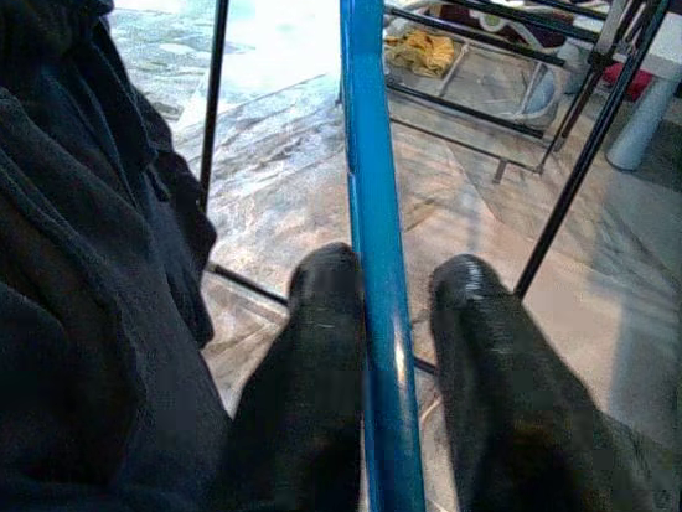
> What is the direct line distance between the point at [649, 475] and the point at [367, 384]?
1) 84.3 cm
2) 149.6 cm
1) 84.3 cm
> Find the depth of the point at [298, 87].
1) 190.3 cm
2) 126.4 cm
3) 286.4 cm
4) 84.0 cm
2) 126.4 cm
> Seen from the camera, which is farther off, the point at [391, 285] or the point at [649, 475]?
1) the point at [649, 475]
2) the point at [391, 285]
1) the point at [649, 475]
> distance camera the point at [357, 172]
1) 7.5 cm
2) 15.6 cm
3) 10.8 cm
3) 10.8 cm
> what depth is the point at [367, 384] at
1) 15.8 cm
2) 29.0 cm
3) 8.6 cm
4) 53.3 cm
3) 8.6 cm
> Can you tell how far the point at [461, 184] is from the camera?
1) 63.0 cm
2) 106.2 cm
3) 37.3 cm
2) 106.2 cm
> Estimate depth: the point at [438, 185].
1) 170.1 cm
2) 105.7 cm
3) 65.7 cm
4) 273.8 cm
2) 105.7 cm
